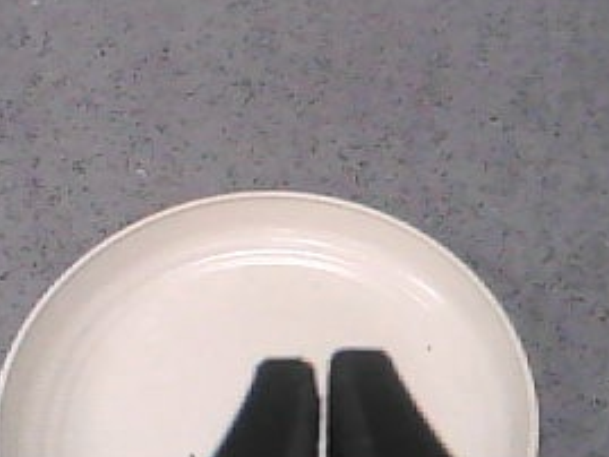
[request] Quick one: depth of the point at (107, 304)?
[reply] ~44.8 cm
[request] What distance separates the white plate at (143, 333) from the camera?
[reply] ~44.6 cm
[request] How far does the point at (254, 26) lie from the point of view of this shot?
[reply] ~58.8 cm
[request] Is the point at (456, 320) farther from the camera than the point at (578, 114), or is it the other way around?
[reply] the point at (578, 114)
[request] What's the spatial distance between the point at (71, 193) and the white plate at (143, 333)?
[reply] ~9.5 cm
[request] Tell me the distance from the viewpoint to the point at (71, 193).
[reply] ~50.9 cm
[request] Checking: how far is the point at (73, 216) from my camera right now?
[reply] ~50.0 cm
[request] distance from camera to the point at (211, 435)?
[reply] ~42.3 cm
